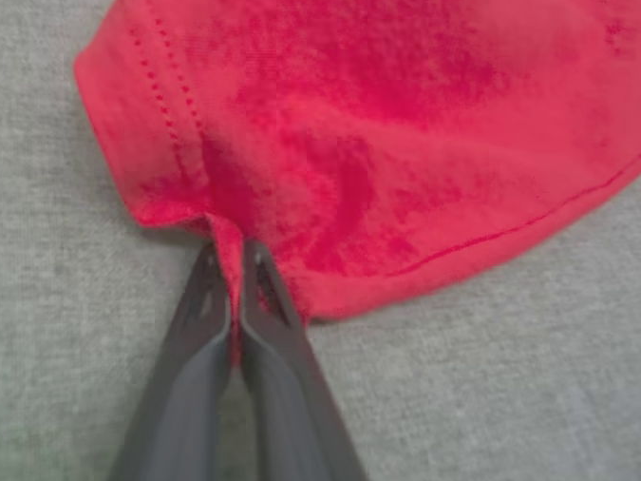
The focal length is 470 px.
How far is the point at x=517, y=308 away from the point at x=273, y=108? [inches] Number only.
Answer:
2.8
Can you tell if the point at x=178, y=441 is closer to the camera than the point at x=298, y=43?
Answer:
Yes.
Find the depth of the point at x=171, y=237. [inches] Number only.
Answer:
3.7
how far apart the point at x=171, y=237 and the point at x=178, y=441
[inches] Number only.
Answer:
1.8
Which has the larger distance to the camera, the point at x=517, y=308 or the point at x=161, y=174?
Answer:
point at x=517, y=308
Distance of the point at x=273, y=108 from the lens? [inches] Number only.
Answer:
4.1
